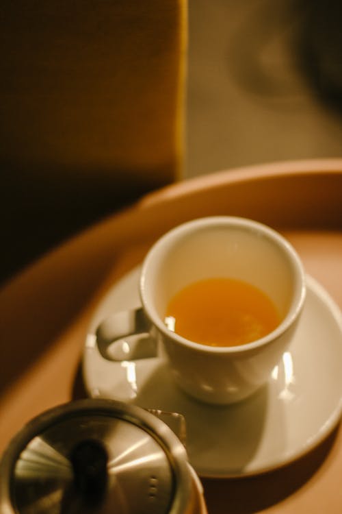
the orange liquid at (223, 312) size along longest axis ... 6.3 centimeters
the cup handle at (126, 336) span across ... 3.1 centimeters
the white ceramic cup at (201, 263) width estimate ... 8.8 centimeters
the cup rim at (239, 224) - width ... 8.5 centimeters
